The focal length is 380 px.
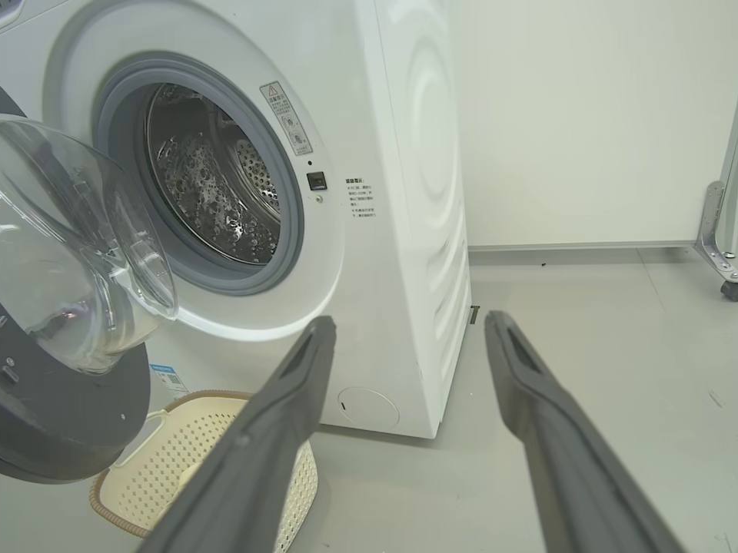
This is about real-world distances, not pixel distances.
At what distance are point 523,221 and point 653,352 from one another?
47.2 cm

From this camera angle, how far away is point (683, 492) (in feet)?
1.58

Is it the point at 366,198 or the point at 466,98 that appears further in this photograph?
the point at 466,98

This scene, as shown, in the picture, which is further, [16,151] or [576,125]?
[576,125]

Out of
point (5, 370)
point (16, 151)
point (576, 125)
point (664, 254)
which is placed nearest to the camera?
point (5, 370)

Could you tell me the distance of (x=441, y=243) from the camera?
625 millimetres

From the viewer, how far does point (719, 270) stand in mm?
805

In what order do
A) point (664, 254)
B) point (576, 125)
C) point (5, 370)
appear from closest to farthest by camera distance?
point (5, 370) → point (576, 125) → point (664, 254)

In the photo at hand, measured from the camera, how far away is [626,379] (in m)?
0.68

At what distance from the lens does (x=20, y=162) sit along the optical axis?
1.155 ft

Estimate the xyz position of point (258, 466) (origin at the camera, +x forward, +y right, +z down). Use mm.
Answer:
(72, -20, 35)

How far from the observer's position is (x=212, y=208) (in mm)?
663

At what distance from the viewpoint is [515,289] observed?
3.334ft

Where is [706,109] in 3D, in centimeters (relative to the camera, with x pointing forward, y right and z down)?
(77.8, 77.2, -38.6)

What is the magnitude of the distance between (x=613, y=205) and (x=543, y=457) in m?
1.09

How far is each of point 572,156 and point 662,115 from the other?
213 millimetres

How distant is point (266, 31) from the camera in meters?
0.39

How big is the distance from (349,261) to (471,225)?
69.3 cm

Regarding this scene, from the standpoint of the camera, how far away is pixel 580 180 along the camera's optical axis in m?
0.94

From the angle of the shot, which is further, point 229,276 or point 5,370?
point 229,276

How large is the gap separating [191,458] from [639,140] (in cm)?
117.0

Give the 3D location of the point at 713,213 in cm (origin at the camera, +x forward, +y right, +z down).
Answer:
(87.1, 88.0, -16.1)

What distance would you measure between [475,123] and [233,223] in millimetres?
648
